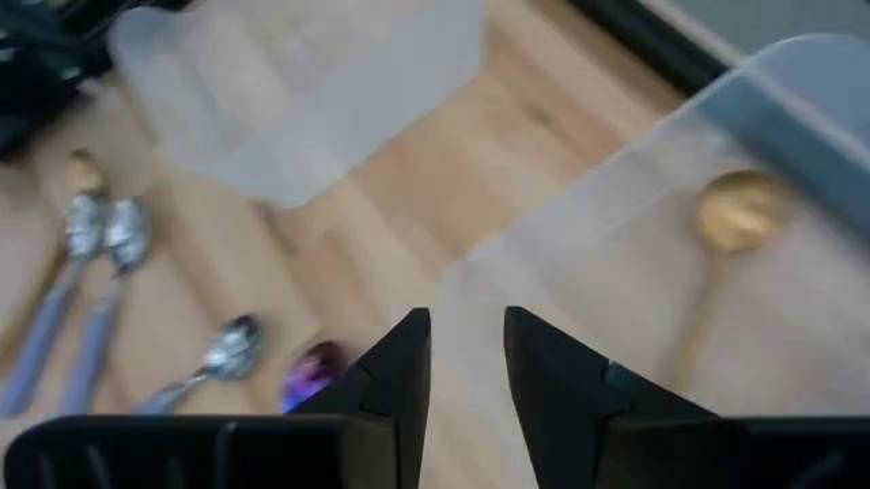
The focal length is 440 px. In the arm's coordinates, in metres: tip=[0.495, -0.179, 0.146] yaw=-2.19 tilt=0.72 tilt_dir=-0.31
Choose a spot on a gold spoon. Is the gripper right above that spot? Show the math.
Gold spoon: at (748, 198)
Spot straight below the gripper: (519, 360)
Error right in the picture ≈ 0.114 m
Error up in the picture ≈ 0.070 m
Picture right, in the arm's axes = (cos(yaw), sin(yaw)) = (cos(-2.19), sin(-2.19)) = (-0.580, -0.814)
Picture up, in the arm's axes = (-sin(yaw), cos(yaw)) = (0.814, -0.580)
Move = error right × picture right + error up × picture up = 0.114 × (-0.580, -0.814) + 0.070 × (0.814, -0.580) = (-0.009, -0.133) m
Target = tip + move = (0.495, -0.179) + (-0.009, -0.133) = (0.486, -0.312) m
Length of the move = √((-0.009)² + (-0.133)²) = 0.133 m
Lined up (within 0.02 m)? 0.133 ≥ 0.02, so no
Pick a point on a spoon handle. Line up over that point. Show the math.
Spoon handle: at (29, 367)
Spot straight below the gripper: (519, 360)
Error right in the picture ≈ -0.333 m
Error up in the picture ≈ -0.002 m
Picture right, in the arm's axes = (cos(yaw), sin(yaw)) = (cos(-2.19), sin(-2.19)) = (-0.580, -0.814)
Picture up, in the arm's axes = (-sin(yaw), cos(yaw)) = (0.814, -0.580)
Move = error right × picture right + error up × picture up = -0.333 × (-0.580, -0.814) + (-0.002) × (0.814, -0.580) = (0.192, 0.272) m
Target = tip + move = (0.495, -0.179) + (0.192, 0.272) = (0.687, 0.093) m
Length of the move = √(0.192² + 0.272²) = 0.333 m
Lined up before moving (within 0.02 m)? 0.333 ≥ 0.02, so no
